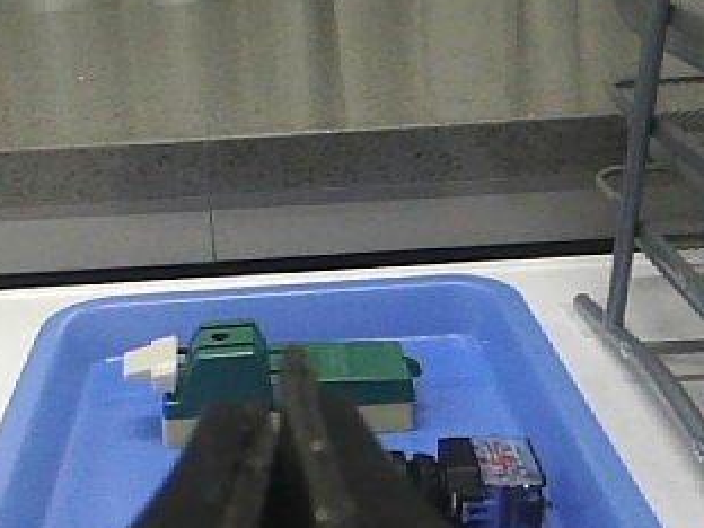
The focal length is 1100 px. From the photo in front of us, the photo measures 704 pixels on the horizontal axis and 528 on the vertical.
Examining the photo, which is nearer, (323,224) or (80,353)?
(80,353)

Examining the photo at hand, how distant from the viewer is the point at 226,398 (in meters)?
0.519

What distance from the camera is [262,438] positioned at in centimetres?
11.2

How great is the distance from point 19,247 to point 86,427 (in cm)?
21.3

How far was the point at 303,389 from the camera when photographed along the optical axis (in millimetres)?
119

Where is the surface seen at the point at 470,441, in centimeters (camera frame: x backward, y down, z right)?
(-47.1, 7.4, 4.9)

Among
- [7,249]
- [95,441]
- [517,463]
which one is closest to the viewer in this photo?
[517,463]

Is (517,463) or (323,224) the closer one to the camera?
(517,463)

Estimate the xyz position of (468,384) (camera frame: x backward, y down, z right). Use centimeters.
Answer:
(-57.7, 6.2, 5.9)

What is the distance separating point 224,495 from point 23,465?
410mm

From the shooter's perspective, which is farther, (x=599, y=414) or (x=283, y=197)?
(x=283, y=197)

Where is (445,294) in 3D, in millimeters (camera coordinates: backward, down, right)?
(-626, 17, 52)

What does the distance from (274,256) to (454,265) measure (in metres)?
0.120

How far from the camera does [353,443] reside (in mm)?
105

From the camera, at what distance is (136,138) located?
27.73 inches

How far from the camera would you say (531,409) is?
1.727ft

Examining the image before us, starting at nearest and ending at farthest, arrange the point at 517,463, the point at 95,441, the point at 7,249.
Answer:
1. the point at 517,463
2. the point at 95,441
3. the point at 7,249

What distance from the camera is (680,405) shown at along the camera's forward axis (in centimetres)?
51.3

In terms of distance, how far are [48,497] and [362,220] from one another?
31.3 cm

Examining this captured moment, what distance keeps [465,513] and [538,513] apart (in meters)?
0.028

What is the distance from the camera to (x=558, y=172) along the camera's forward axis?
2.384 feet

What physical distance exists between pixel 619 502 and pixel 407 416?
0.419 ft

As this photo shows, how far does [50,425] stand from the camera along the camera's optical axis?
20.58 inches
